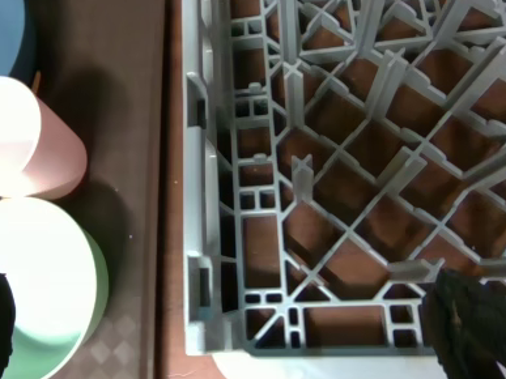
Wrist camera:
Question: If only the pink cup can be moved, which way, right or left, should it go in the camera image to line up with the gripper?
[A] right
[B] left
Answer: A

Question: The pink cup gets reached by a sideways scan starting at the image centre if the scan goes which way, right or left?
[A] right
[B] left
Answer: B

